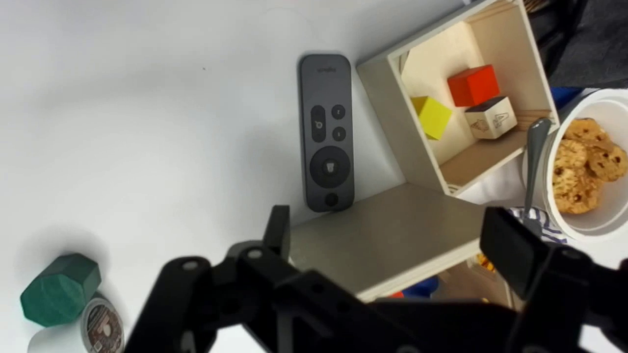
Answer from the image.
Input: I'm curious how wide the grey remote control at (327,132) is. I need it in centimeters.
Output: About 4.8 centimeters.
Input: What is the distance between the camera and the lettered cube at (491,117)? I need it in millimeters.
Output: About 339 millimeters.
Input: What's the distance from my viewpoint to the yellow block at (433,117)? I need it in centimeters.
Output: About 32.2 centimeters.
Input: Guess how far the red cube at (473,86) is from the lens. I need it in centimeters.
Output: About 32.9 centimeters.
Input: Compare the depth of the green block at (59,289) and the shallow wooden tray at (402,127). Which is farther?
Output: The shallow wooden tray.
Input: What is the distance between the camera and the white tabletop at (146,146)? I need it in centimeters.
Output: About 28.7 centimeters.
